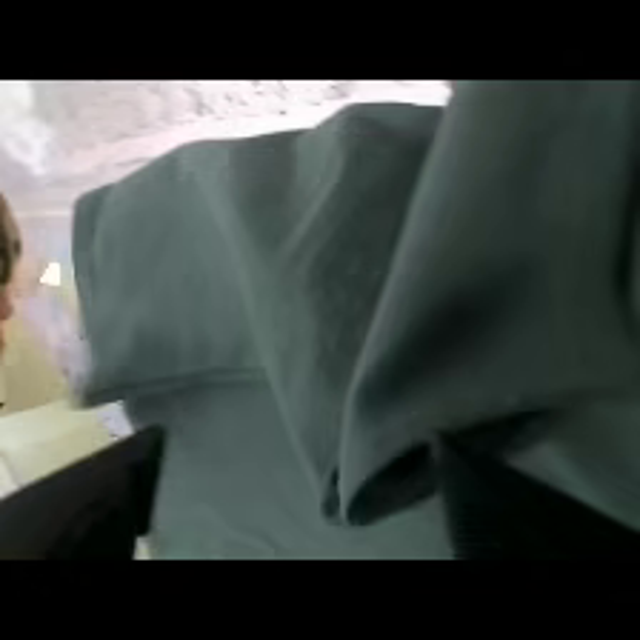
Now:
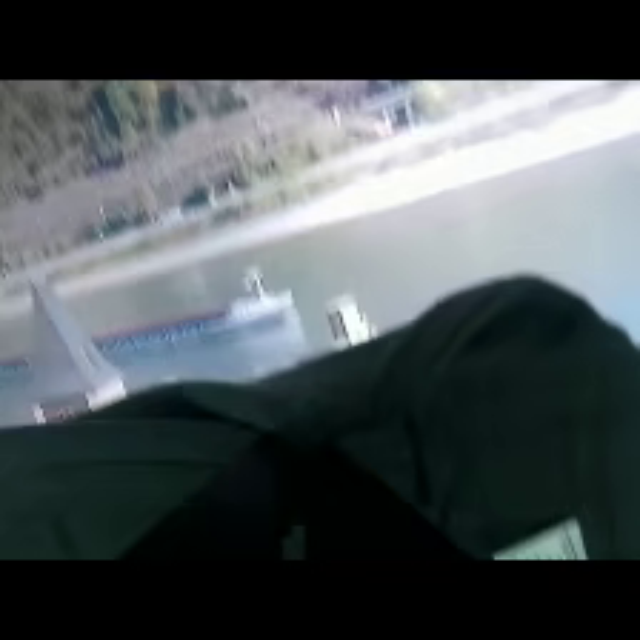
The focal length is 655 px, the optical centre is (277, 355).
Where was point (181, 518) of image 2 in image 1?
on the gripper
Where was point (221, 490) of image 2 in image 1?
on the gripper
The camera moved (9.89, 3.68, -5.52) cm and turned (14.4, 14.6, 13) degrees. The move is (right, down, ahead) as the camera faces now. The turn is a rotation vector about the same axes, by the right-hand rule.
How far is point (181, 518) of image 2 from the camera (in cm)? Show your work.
Same point in image 1: it moves with the camera, so can't triangulate
Depth ≈ 10.9 cm
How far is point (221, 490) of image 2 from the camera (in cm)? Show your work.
Same point in image 1: it moves with the camera, so can't triangulate
Depth ≈ 12.2 cm
